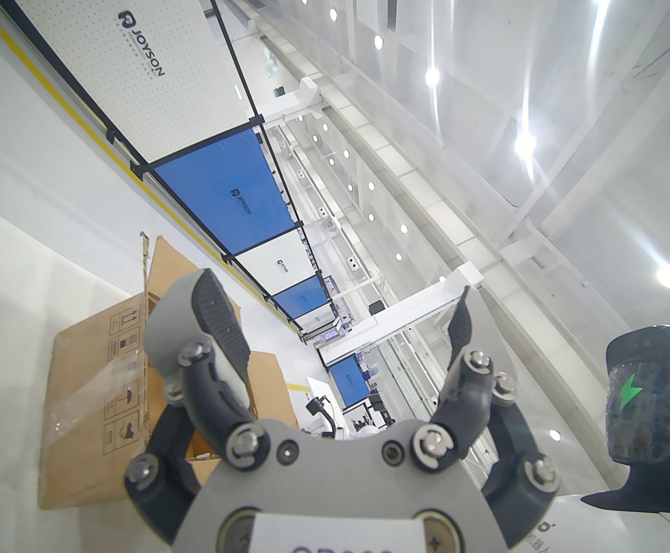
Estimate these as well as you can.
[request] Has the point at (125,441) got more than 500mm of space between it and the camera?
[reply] No
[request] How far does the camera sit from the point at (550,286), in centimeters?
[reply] 653.1cm or so.
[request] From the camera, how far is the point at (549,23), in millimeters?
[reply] I'd say 3299mm.
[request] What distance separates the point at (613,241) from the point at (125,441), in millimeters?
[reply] Just about 7021mm.
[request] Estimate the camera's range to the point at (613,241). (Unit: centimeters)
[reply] 447.0cm or so.
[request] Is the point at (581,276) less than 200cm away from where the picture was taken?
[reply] No
